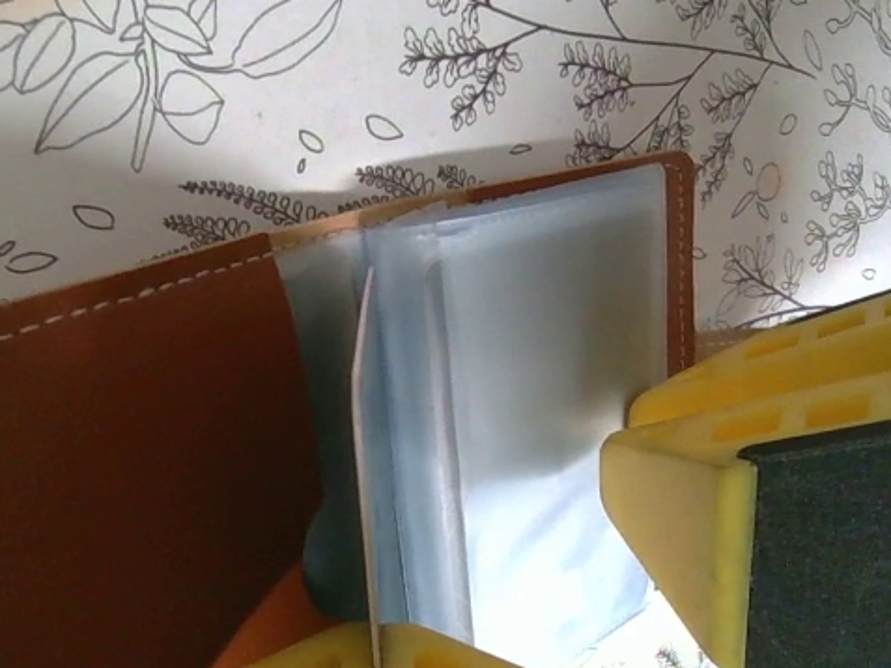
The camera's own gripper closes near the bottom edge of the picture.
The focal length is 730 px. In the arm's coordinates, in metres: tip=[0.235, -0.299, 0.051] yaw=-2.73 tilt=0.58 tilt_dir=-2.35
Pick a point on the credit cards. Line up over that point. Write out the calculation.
Credit cards: at (363, 448)
Going straight down, the gripper lands at: (280, 563)
Gap right in the picture ≈ 0.012 m
Gap up in the picture ≈ 0.019 m
Picture right, in the arm's axes = (cos(yaw), sin(yaw)) = (cos(-2.73), sin(-2.73)) = (-0.916, -0.400)
Picture up, in the arm's axes = (-sin(yaw), cos(yaw)) = (0.400, -0.916)
Move = gap right × picture right + gap up × picture up = 0.012 × (-0.916, -0.400) + 0.019 × (0.400, -0.916) = (-0.003, -0.022) m
Goal = tip + move = (0.235, -0.299) + (-0.003, -0.022) = (0.232, -0.321) m
Length of the move = √((-0.003)² + (-0.022)²) = 0.022 m
Already lined up (within 0.02 m)? 0.022 ≥ 0.02, so no
